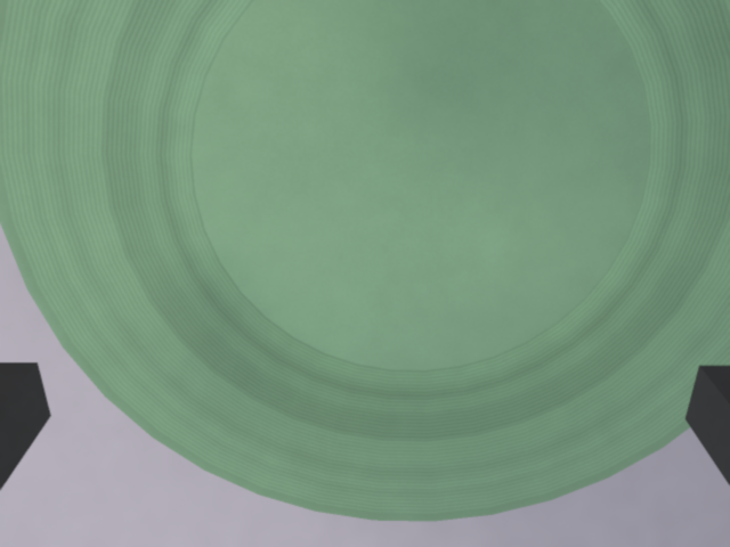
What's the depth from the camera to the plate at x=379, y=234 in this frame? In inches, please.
The camera is 7.1 inches from the plate at x=379, y=234.
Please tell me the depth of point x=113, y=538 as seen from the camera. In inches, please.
It's 9.1 inches away.
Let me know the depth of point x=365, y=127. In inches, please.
It's about 6.6 inches away.
